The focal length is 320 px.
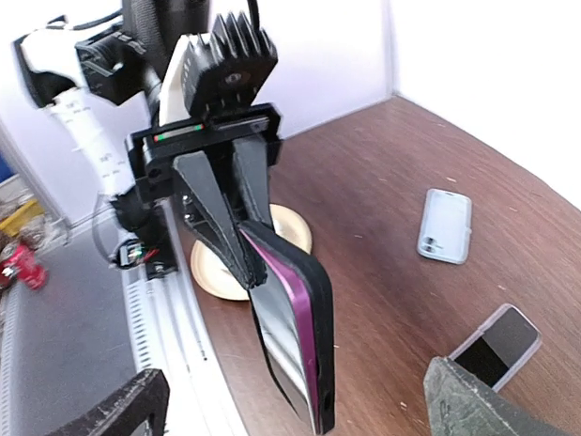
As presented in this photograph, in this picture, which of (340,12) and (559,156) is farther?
(340,12)

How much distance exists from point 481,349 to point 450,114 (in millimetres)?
625

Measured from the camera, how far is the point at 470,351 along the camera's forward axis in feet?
1.117

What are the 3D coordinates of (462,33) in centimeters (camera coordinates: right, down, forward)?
(39.9, -42.7, 57.8)

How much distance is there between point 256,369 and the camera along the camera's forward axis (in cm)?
39.7

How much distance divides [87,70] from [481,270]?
0.560m

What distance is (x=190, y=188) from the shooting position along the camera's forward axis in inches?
6.54

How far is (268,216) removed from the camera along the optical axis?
0.575ft

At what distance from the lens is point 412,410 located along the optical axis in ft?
1.047

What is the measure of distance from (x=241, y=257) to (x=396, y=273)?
35.5 cm

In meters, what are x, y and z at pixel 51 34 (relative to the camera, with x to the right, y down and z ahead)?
(-0.286, -0.218, 0.260)

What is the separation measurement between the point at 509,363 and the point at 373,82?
0.813m

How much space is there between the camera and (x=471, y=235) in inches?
18.80

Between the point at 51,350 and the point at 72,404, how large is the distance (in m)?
0.134

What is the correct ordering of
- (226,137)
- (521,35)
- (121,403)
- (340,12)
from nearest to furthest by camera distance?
(121,403), (226,137), (521,35), (340,12)

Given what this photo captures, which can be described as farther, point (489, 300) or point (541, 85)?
point (541, 85)

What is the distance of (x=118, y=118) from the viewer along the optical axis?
58.5 centimetres

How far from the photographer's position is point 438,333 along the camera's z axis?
15.01 inches

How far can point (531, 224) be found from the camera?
460 millimetres

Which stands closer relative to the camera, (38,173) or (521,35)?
(521,35)

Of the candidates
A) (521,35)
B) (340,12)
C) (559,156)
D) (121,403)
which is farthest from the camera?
(340,12)

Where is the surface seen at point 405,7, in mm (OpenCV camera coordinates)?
(310, -563, 688)

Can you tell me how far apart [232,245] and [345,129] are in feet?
2.190
